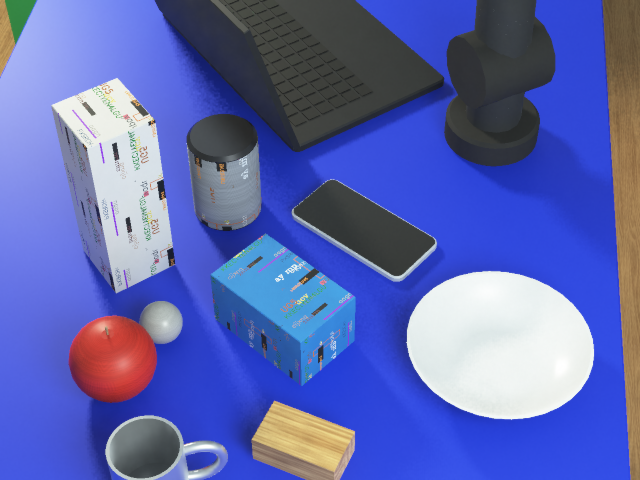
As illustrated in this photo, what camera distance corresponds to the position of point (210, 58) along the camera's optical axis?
1455 mm

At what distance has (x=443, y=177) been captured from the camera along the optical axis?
4.422 feet

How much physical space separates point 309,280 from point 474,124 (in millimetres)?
321

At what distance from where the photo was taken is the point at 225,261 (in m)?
1.26

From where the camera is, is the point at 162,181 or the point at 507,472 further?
the point at 162,181

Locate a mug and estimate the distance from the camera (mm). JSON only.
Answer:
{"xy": [157, 452], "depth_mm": 1077}

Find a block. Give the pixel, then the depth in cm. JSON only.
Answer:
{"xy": [303, 444], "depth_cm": 106.9}

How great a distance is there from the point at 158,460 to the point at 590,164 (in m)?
0.60

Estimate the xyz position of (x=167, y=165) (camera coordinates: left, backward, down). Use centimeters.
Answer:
(17.4, -136.3, -8.5)

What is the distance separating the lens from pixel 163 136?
1396 mm

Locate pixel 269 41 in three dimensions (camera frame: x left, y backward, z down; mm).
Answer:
(63, -1497, -249)

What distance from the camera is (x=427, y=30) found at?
5.022 ft

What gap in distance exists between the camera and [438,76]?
1.45 metres

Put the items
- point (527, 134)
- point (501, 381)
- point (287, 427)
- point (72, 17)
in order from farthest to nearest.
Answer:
point (72, 17) → point (527, 134) → point (501, 381) → point (287, 427)

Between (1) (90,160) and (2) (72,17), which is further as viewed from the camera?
(2) (72,17)

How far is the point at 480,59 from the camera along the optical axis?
1260 millimetres

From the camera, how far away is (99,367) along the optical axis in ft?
3.57

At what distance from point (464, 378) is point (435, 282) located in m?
0.13

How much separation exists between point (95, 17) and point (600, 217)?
0.70 m
